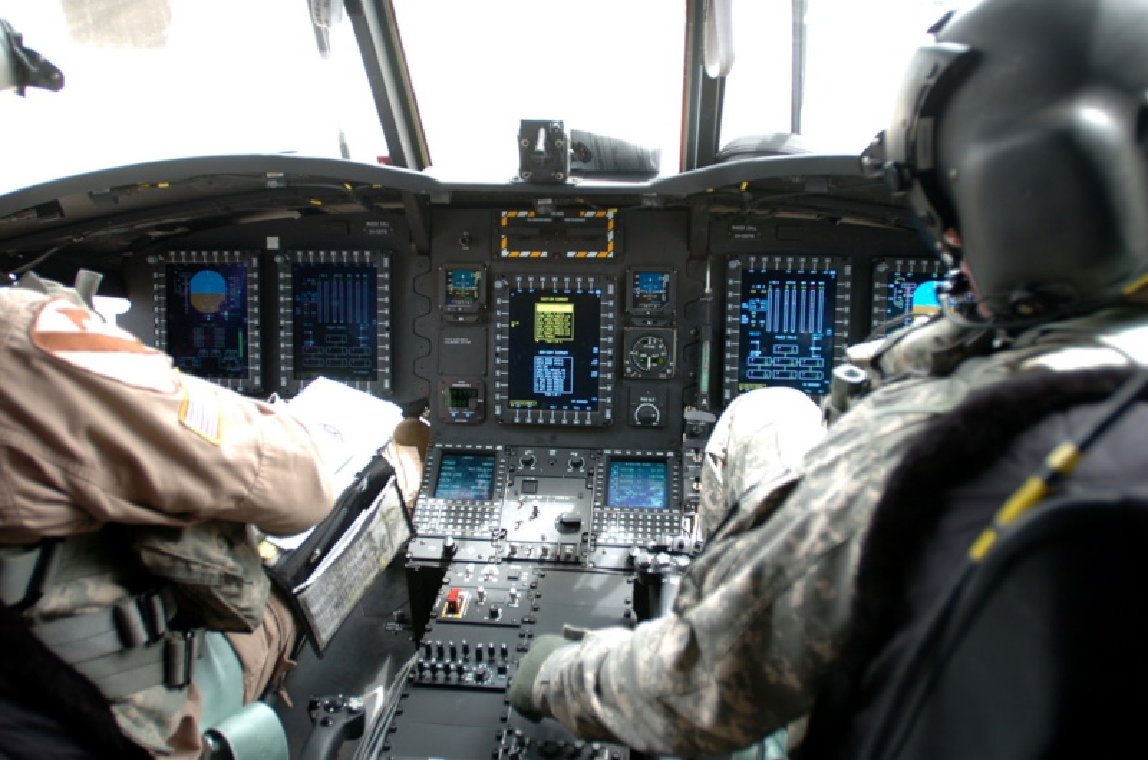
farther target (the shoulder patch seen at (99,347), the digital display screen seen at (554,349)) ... digital display screen
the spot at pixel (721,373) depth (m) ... 1.576
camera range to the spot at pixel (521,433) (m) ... 1.621
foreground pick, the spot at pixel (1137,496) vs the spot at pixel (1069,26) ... spot at pixel (1137,496)
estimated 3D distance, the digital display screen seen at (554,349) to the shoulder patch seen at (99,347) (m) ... 0.976
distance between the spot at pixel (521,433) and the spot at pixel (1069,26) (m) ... 1.206
